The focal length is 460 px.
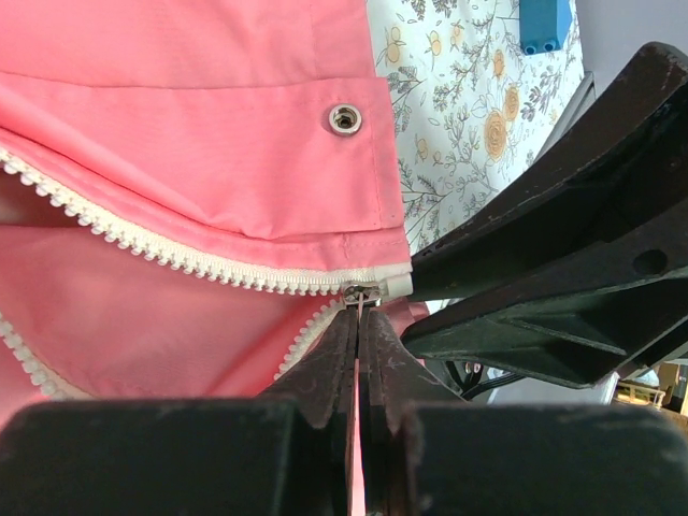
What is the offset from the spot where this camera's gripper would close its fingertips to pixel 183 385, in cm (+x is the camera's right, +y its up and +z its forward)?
(-6.1, -2.3, 1.0)

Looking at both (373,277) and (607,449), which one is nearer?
(607,449)

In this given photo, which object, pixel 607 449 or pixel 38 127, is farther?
pixel 38 127

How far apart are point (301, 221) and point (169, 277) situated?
0.05 m

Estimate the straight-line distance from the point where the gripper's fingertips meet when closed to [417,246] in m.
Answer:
0.17

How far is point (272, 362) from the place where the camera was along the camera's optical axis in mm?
157

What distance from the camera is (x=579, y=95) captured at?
510 millimetres

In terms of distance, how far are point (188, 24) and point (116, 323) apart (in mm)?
99

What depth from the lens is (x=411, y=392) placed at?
0.261 ft

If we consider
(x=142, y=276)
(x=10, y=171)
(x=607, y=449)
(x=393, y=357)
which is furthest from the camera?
(x=142, y=276)

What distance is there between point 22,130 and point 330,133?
8.6 centimetres

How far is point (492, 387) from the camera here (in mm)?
379

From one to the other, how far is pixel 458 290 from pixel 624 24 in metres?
0.48

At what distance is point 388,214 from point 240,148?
5.2cm

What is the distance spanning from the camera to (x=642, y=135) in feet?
0.46

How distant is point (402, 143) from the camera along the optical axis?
285 millimetres

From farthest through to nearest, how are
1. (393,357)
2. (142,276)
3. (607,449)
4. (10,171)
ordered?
1. (142,276)
2. (10,171)
3. (393,357)
4. (607,449)

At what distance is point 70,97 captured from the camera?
13.8 cm

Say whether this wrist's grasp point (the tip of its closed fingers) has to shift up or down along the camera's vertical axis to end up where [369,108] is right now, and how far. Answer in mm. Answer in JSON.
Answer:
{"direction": "up", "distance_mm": 71}

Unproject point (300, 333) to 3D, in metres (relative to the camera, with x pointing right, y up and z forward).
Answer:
(-0.014, -0.025, 0.153)

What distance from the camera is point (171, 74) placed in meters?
0.15

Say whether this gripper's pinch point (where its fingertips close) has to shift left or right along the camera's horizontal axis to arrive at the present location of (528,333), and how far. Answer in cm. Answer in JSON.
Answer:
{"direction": "right", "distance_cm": 5.7}

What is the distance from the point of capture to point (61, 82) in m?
0.14

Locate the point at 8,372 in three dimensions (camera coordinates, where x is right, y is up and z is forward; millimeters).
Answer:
(-100, -34, 142)

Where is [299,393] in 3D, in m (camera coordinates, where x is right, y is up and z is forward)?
(-0.008, -0.023, 0.080)

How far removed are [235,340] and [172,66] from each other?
9.2 cm

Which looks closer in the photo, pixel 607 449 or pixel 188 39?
pixel 607 449
